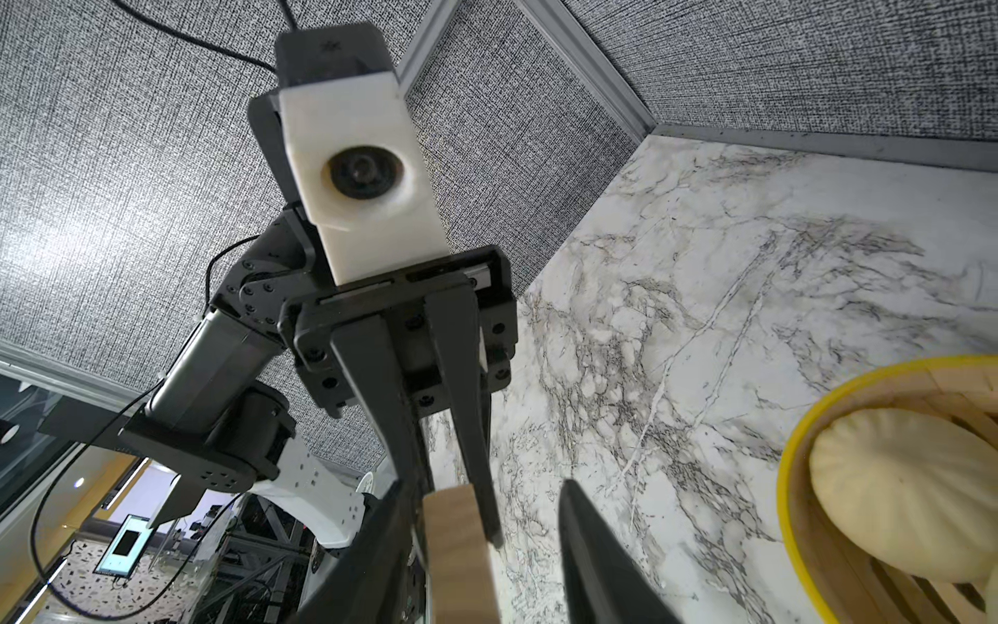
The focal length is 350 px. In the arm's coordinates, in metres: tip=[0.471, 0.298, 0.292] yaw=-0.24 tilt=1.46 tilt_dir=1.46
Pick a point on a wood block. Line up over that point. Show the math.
Wood block: pixel (459, 557)
Spot straight below the gripper: (481, 498)
Error right in the image ≈ -0.004 m
Error up in the image ≈ -0.013 m
Image right, in the arm's axes = (cos(yaw), sin(yaw)) = (cos(-0.24), sin(-0.24)) = (0.971, -0.238)
Image up, in the arm's axes = (-sin(yaw), cos(yaw)) = (0.238, 0.971)
Move = error right × image right + error up × image up = -0.004 × (0.971, -0.238) + (-0.013) × (0.238, 0.971) = (-0.007, -0.012) m
Target = tip + move = (0.471, 0.298) + (-0.007, -0.012) = (0.464, 0.286) m
Distance to move = √((-0.007)² + (-0.012)²) = 0.014 m
Lined up before moving (within 0.02 m)? 0.014 < 0.02, so yes
